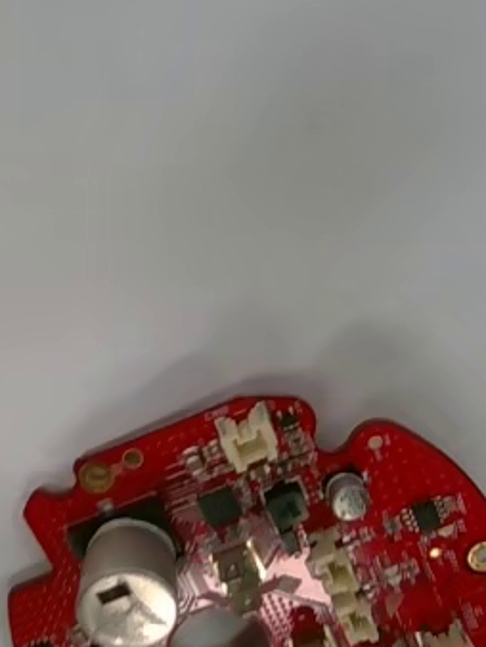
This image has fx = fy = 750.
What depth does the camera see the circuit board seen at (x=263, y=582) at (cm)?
Maybe 13.0 cm.
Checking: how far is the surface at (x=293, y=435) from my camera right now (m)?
It's about 0.123 m away.
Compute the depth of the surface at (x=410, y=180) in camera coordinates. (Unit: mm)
About 131 mm from the camera.
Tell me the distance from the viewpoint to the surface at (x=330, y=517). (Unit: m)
Somewhere near 0.128 m.
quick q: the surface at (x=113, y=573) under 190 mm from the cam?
yes
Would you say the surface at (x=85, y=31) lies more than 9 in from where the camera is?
no
